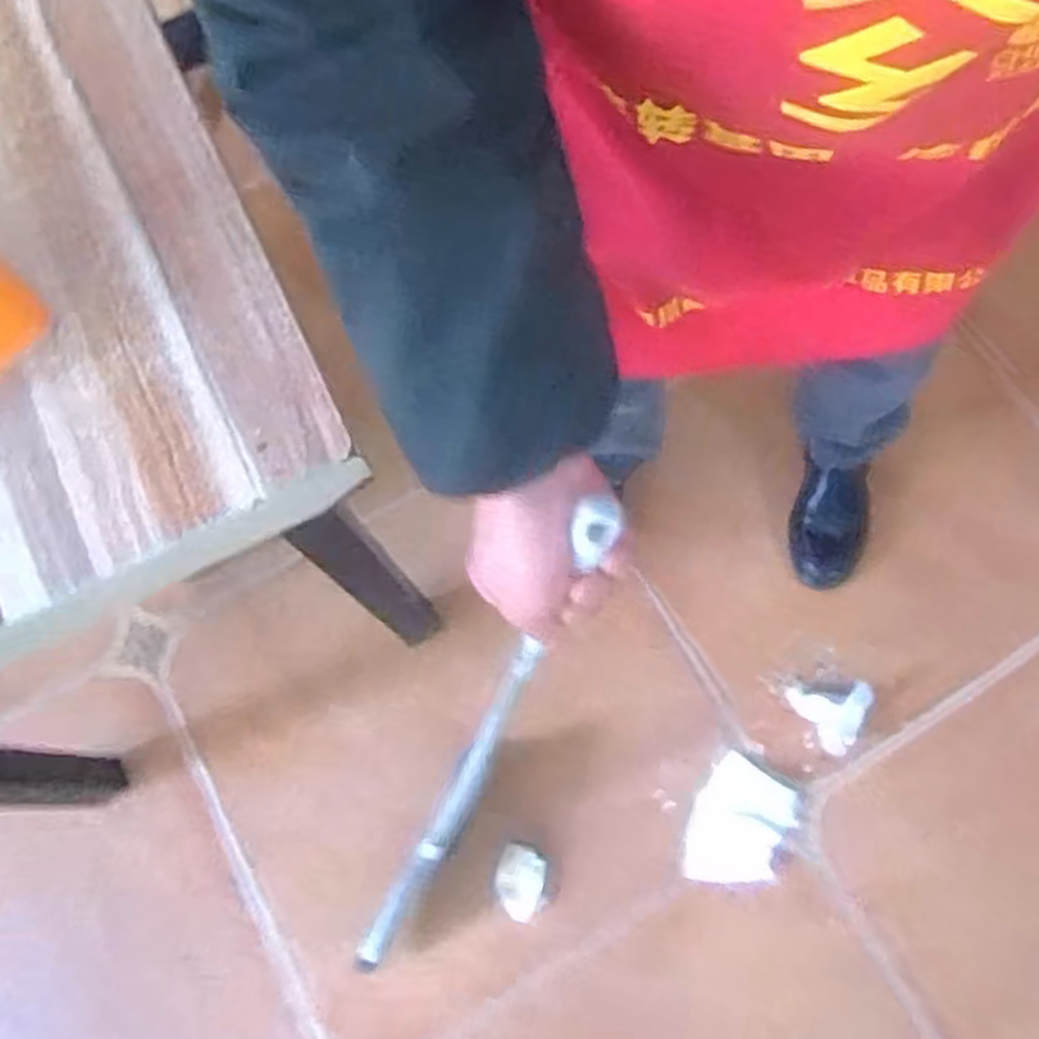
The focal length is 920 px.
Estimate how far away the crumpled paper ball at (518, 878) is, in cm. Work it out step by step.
Opposite edges: (521, 842), (521, 923)
Real size ~ 9.7 cm
Size in the image = 923 - 842 = 81 px
Depth = focal length * real size / size in the image = 920 * 9.7 / 81 = 110.2 cm
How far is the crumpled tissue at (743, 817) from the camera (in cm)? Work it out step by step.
Opposite edges: (753, 756), (690, 881)
Real size ~ 17.1 cm
Size in the image = sqrt((753 - 690)**2 + (881 - 756)**2) = 140 px
Depth = focal length * real size / size in the image = 920 * 17.1 / 140 = 112.4 cm
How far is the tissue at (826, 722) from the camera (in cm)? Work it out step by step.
Opposite edges: (783, 697), (874, 697)
Real size ~ 11.4 cm
Size in the image = 874 - 783 = 91 px
Depth = focal length * real size / size in the image = 920 * 11.4 / 91 = 115.3 cm
